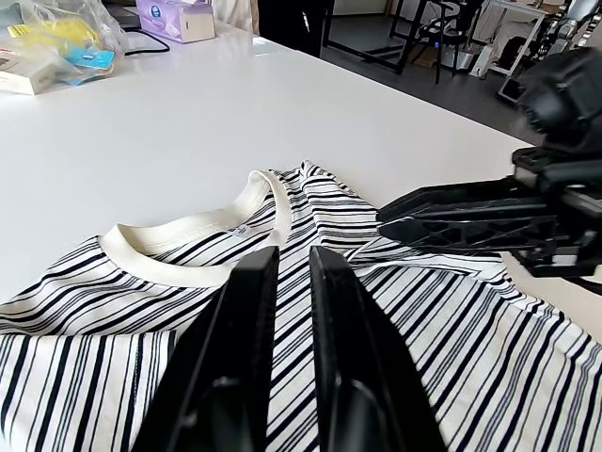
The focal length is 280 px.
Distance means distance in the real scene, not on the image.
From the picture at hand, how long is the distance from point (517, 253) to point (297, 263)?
0.14 m

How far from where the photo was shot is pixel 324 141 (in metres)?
0.39

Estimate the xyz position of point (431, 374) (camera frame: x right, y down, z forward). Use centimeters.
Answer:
(8.1, 8.3, 18.0)

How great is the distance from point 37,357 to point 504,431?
25.9 centimetres

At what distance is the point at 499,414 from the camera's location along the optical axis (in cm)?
16.8

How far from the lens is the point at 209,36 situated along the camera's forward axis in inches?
25.03

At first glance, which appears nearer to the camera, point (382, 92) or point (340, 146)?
point (340, 146)

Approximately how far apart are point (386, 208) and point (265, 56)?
1.893 ft

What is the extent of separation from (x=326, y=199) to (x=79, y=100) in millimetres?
364

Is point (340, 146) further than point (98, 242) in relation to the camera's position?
Yes

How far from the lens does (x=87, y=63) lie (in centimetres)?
42.0

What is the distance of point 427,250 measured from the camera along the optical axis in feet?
0.48

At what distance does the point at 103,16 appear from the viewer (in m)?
0.47

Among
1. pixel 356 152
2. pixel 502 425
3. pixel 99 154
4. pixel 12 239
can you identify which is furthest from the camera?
pixel 356 152

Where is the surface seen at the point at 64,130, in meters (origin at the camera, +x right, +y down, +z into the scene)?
(-0.273, -0.128, 0.324)

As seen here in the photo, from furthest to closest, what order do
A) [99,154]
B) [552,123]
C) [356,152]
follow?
[356,152] → [99,154] → [552,123]

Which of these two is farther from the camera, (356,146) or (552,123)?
(356,146)

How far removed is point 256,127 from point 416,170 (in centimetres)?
22.2

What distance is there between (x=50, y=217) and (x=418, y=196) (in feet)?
0.94

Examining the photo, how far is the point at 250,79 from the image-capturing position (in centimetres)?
50.4

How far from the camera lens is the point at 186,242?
22.4 cm

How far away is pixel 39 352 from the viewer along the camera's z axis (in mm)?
148

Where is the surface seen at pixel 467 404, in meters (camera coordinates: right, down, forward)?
(0.098, 0.097, 0.170)
